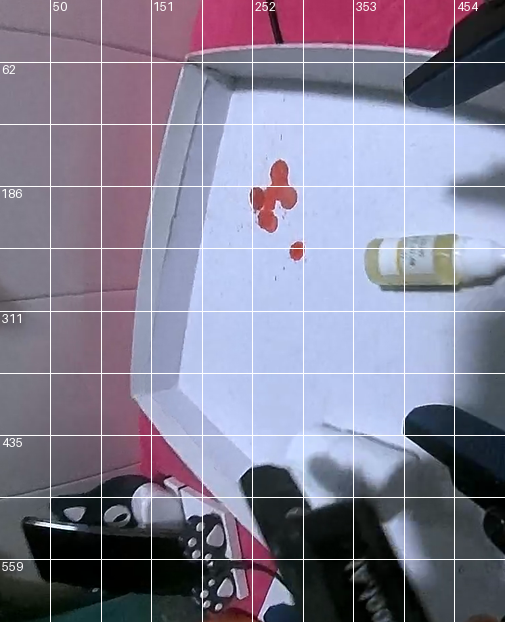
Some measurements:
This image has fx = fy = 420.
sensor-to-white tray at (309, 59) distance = 0.170 m.
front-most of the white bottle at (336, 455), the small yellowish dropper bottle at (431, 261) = The small yellowish dropper bottle.
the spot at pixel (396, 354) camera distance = 0.189 m.
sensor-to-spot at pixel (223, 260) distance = 0.276 m.
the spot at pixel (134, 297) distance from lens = 0.355 m.
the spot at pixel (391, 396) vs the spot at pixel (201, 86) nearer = The spot at pixel (391, 396).
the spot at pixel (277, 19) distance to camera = 0.219 m.
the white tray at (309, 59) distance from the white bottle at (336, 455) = 0.186 m.
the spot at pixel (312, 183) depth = 0.213 m.
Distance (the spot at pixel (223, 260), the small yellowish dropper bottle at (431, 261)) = 0.156 m.
